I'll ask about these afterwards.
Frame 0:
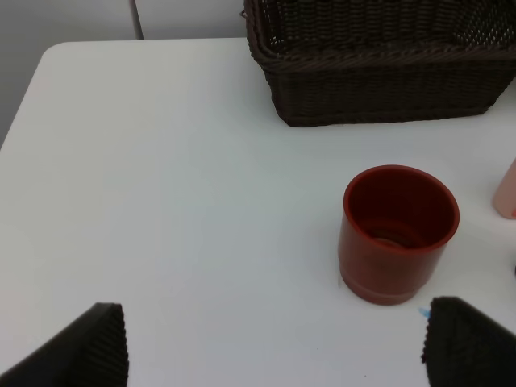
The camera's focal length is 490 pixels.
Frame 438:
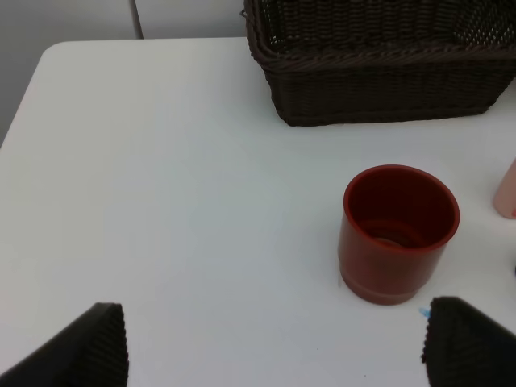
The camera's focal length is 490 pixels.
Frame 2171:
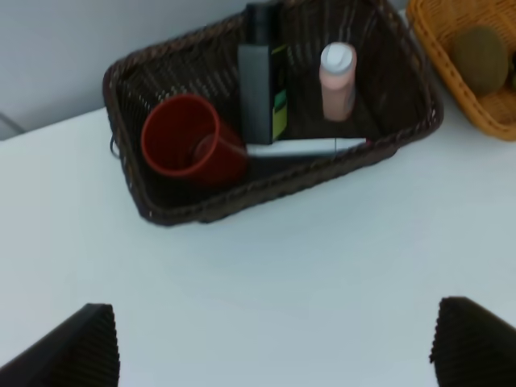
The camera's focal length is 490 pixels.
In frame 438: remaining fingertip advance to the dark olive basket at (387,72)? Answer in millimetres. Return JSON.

{"answer_mm": 402}

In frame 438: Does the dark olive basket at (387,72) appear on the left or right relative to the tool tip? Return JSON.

{"answer": "right"}

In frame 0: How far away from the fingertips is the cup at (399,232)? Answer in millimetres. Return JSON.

{"answer_mm": 341}

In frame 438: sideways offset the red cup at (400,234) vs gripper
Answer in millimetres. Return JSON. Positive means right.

{"right_mm": 123}

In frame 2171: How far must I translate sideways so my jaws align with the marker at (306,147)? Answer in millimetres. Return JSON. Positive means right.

{"right_mm": 46}

